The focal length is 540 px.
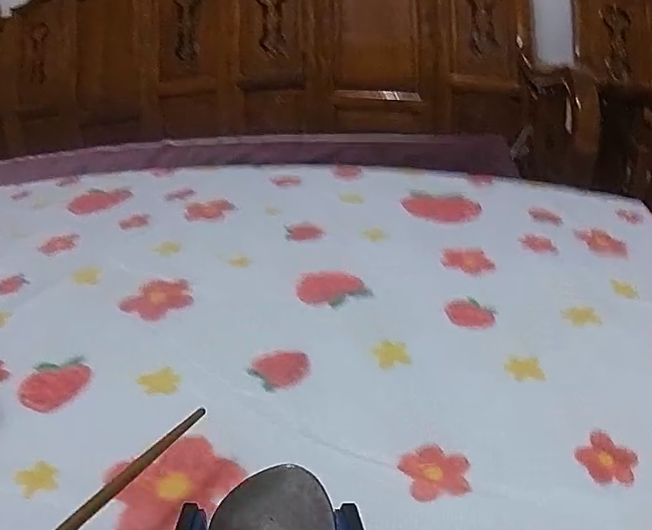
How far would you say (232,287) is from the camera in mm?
393

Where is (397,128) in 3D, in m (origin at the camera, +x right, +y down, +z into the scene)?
(0.166, -0.318, 1.211)

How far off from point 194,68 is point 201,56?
3.6cm

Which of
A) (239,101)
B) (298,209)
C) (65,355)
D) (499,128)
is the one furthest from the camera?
(239,101)

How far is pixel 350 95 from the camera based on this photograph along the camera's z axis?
1218 mm

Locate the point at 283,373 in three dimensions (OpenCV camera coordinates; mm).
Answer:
(-24, 62, 302)

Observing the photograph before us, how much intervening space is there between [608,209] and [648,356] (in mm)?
279

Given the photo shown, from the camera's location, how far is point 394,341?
32.9 centimetres

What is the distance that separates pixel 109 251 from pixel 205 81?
0.94 metres

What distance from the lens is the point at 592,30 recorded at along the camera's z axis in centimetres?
106.8

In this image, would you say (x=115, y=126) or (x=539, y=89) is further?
(x=115, y=126)

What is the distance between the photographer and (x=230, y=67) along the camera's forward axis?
4.138ft

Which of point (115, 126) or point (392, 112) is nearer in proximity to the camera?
point (392, 112)

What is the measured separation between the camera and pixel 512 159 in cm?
103.7

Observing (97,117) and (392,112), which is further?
(97,117)

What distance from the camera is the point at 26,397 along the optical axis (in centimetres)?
28.9

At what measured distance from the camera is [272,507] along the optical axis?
104mm

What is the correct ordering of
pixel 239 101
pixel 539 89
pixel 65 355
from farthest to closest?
pixel 239 101, pixel 539 89, pixel 65 355

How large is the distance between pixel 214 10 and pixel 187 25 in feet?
0.26

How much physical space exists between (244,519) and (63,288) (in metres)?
0.37

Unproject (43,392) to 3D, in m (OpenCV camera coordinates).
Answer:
(-0.174, 0.073, 0.292)

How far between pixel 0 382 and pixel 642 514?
0.38 m

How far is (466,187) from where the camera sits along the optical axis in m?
0.58
